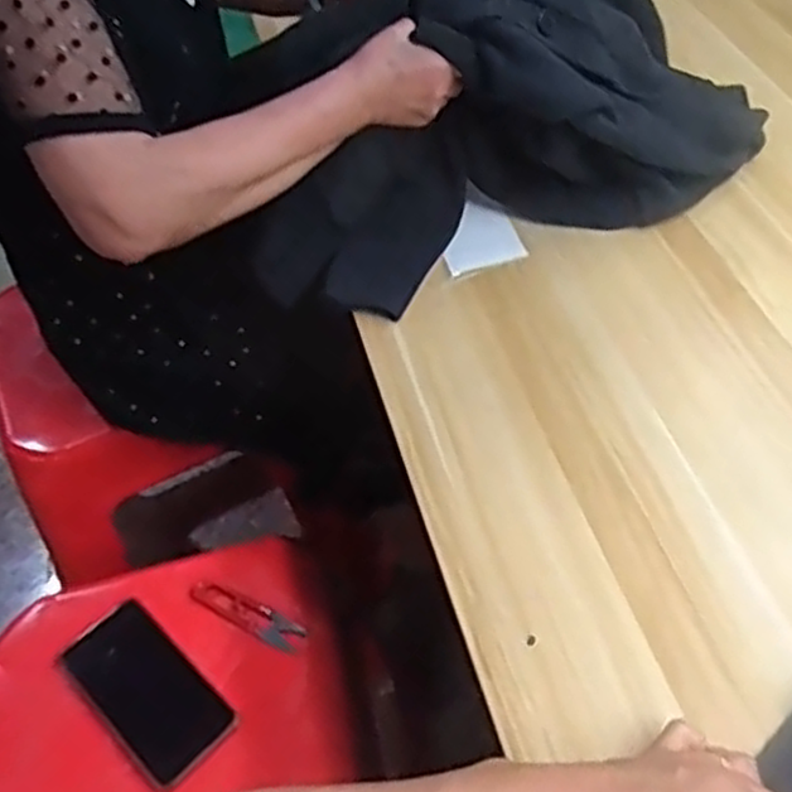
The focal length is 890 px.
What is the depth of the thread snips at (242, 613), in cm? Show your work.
Edge pixels: (192, 587), (296, 650)
True span: about 11.0 cm
Span in the image = sqrt((296 - 192)^2 + (650 - 587)^2) = 122 px
Depth = focal length * true span / span in the image = 890 * 11.0 / 122 = 80.2 cm
